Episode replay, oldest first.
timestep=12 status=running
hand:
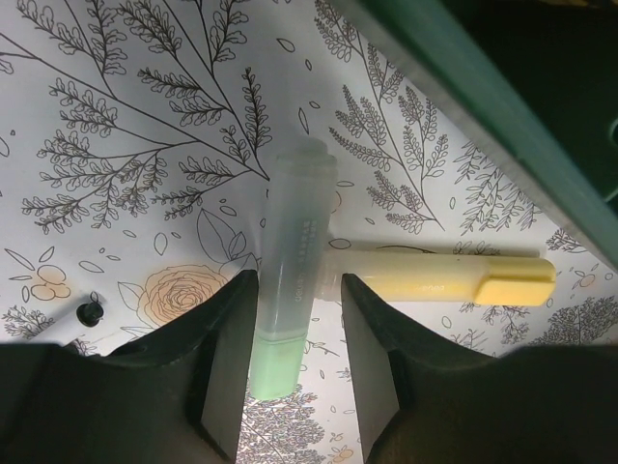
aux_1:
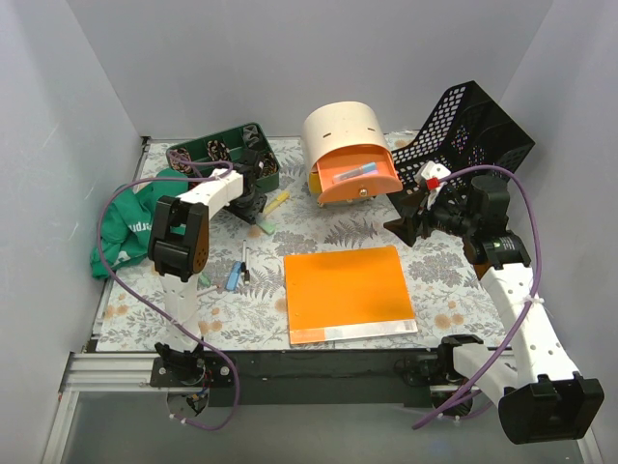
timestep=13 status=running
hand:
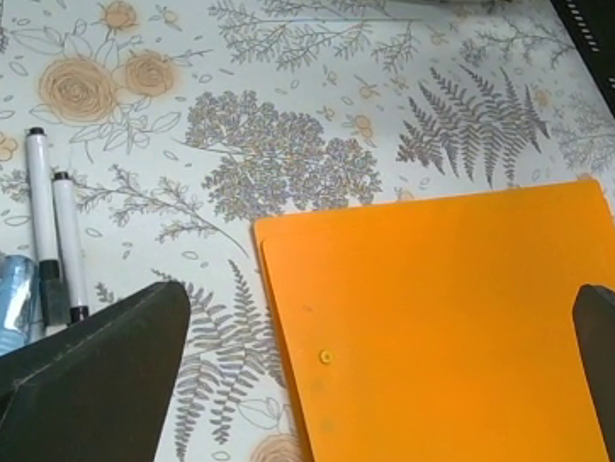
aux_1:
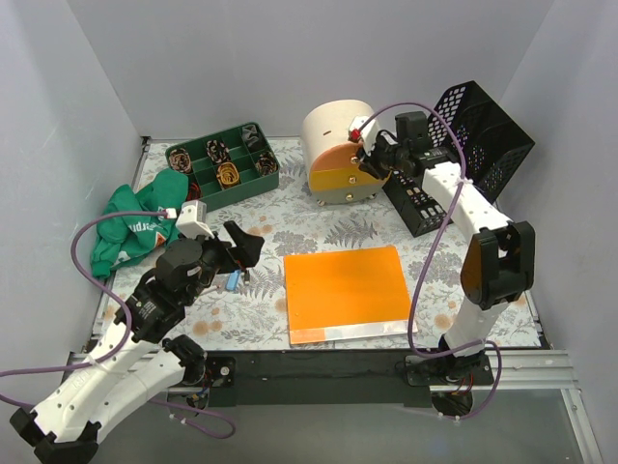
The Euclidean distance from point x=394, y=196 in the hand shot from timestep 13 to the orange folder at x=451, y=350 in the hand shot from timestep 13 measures 0.109 metres.
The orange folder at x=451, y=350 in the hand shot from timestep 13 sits 0.423 metres from the camera.
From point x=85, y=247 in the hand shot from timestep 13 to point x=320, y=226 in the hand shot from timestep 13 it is 0.134 metres.
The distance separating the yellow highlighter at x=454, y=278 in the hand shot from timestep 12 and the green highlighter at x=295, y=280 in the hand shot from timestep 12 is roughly 0.072 metres.
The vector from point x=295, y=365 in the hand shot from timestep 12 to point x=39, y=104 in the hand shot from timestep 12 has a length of 0.136 metres.
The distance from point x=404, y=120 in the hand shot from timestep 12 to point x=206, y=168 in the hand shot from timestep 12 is 0.071 metres.
